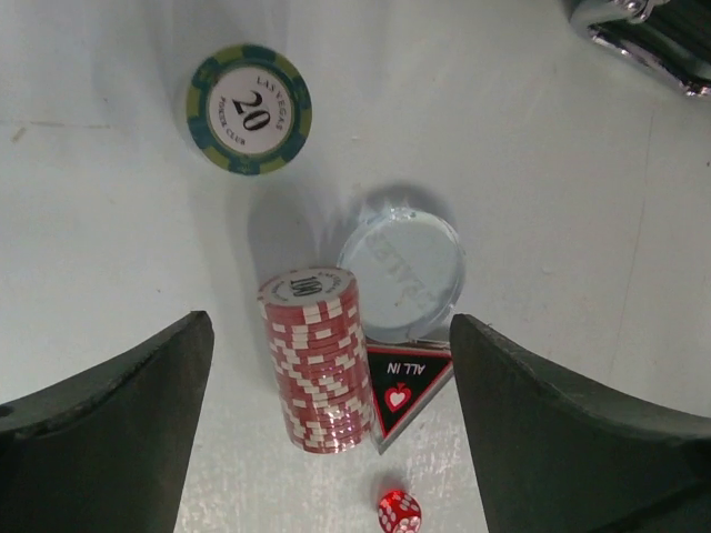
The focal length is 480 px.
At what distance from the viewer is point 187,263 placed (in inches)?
7.37

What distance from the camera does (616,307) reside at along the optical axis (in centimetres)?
29.2

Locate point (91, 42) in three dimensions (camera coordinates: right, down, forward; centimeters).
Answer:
(-8.8, -7.4, 15.4)

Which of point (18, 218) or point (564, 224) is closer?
point (18, 218)

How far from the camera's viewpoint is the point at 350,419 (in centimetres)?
19.1

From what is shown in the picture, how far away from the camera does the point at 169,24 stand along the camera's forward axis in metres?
0.161

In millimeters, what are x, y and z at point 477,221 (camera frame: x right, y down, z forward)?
(59, -22, 235)

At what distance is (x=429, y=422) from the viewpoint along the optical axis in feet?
0.862

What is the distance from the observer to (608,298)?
28.7 cm

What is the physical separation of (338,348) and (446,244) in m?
0.079

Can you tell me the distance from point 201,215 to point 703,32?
22.5 centimetres

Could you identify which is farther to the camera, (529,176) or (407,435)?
(407,435)

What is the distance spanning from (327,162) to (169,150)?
62 millimetres

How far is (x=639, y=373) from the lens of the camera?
321 millimetres

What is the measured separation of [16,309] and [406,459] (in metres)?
0.201

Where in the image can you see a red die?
[399, 512]

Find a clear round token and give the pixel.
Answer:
(404, 272)

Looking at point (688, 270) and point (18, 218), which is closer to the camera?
point (18, 218)

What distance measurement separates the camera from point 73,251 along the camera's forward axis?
0.558 feet
